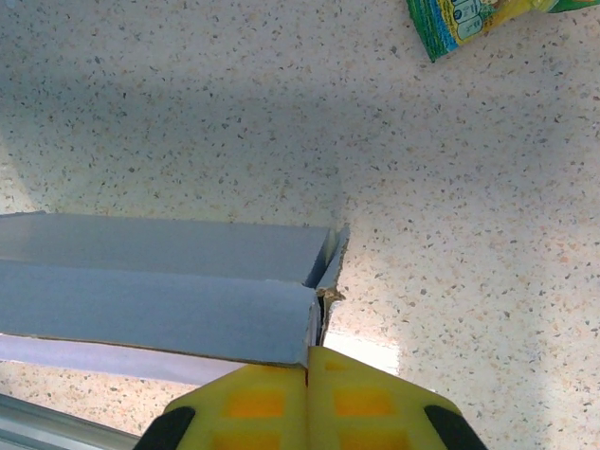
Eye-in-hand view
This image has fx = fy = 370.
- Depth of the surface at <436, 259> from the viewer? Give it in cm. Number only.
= 22.2
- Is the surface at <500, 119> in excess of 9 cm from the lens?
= yes
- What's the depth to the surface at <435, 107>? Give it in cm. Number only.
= 21.4
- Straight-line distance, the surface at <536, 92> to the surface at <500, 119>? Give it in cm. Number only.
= 2.3
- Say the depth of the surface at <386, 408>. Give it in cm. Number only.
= 6.7
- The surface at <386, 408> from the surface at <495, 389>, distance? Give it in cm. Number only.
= 19.9
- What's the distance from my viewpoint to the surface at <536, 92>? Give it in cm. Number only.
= 20.5
